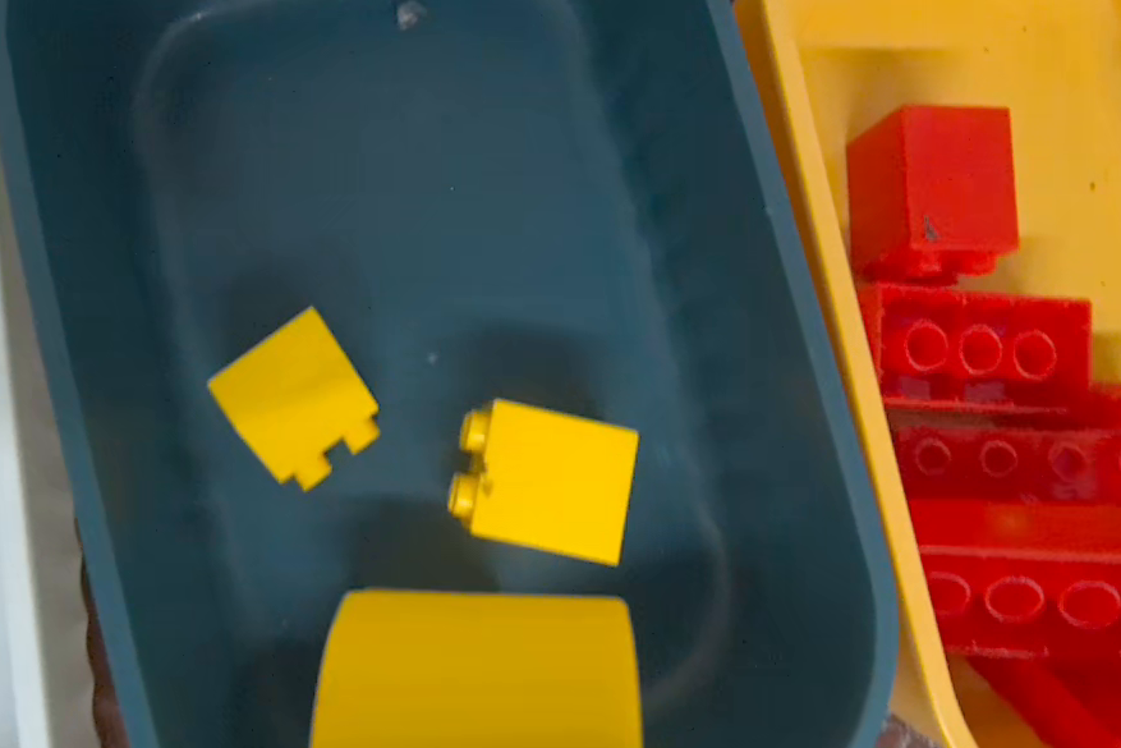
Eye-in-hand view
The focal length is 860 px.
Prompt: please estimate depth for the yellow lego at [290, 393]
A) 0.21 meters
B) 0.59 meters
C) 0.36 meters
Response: A) 0.21 meters

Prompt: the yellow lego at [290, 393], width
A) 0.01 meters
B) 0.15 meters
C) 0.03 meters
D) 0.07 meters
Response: C) 0.03 meters

